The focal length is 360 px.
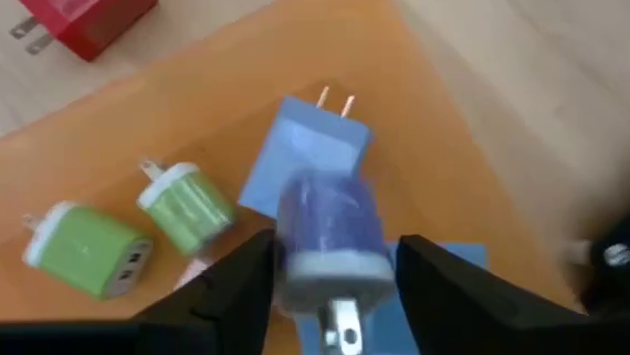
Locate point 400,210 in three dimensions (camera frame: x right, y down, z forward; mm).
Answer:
(45, 17, 188)

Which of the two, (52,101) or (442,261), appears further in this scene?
(52,101)

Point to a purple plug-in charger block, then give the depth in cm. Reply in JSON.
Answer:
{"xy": [328, 236], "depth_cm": 9.2}

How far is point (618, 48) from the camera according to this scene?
20.4cm

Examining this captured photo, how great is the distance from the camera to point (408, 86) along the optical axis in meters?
0.20

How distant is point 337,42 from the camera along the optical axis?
0.20 metres

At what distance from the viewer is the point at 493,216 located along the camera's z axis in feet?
0.62

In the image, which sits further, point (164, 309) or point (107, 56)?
point (107, 56)

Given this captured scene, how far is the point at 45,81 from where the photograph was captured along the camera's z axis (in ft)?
0.64

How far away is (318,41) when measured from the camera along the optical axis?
7.93 inches

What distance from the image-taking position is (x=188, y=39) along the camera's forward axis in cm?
20.0

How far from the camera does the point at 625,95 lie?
200 millimetres

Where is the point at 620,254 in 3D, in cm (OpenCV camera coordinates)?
(13.5, 3.4, 16.1)

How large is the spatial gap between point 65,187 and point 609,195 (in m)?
0.29

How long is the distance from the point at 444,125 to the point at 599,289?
0.11 m

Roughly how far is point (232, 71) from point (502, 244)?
0.17 m

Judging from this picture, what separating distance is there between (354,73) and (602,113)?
13.6 centimetres

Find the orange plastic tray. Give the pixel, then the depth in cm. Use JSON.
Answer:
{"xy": [428, 131], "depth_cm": 19.5}
